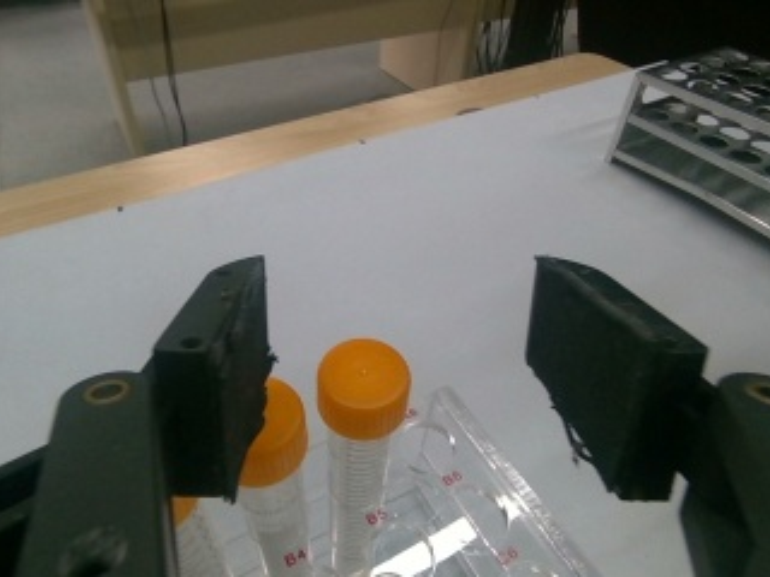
To fit around the orange cap near (362, 369), the fingers should spread 1.9 cm.
Judging by eye, the orange-capped tube near (273, 503) is 11.7 cm from the camera.
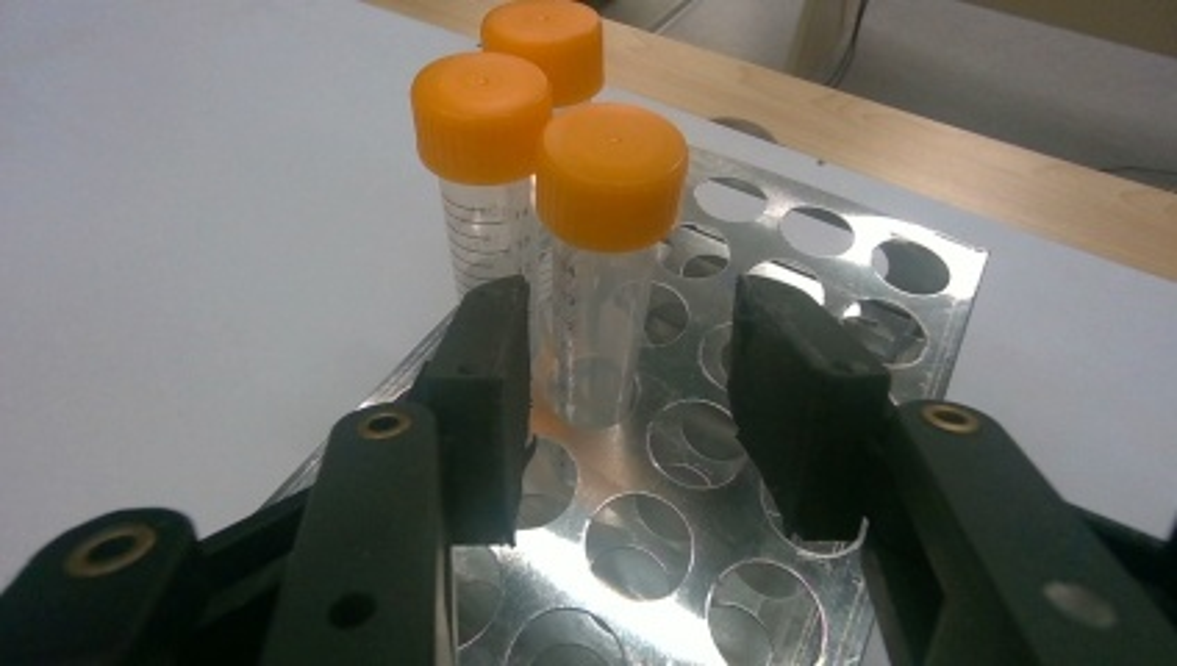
Judging by eye, the orange cap near (478, 90) is 8.7 cm from the camera.
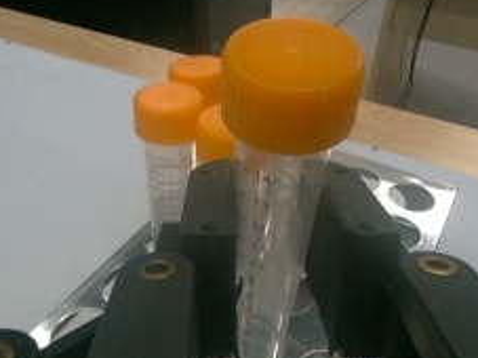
Judging by eye, the orange cap near (291, 60) is 6.3 cm from the camera.
